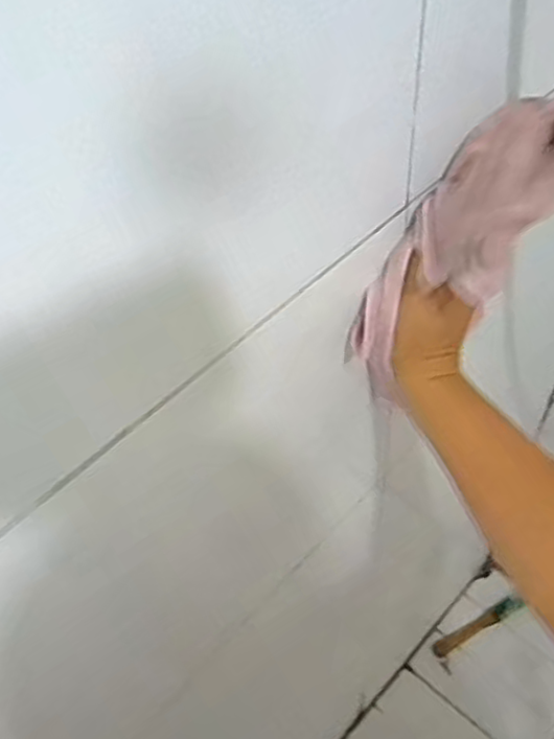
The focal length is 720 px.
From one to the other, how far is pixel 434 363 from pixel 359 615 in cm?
104.1

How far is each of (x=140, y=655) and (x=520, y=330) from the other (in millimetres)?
845

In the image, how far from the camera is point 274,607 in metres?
1.352

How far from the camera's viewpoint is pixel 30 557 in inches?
47.10

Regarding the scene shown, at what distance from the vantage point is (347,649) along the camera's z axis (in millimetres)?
1348

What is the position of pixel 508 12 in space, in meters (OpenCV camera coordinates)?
(0.131, -0.200, 0.420)

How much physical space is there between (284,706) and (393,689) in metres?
0.214

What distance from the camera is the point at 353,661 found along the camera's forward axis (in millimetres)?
1342

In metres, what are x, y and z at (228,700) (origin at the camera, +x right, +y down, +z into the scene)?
(-0.089, 0.604, 1.273)

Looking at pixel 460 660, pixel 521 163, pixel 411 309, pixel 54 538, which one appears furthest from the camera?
pixel 460 660

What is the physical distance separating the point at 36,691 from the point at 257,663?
0.388 meters

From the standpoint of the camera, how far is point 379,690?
1.323 m

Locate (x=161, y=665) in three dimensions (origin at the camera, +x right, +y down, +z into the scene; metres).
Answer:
(-0.206, 0.527, 1.261)

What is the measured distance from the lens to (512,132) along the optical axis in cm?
41.8

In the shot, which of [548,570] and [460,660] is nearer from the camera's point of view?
[548,570]

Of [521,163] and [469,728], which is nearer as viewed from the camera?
[521,163]

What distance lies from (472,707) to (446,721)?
0.195 feet

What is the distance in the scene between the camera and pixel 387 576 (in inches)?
56.28

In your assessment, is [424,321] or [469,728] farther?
[469,728]

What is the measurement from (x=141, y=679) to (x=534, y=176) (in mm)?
1115

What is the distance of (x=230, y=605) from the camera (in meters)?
1.338

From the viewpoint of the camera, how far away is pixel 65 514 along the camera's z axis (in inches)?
48.92

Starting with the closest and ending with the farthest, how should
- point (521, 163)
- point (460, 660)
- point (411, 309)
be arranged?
point (521, 163)
point (411, 309)
point (460, 660)
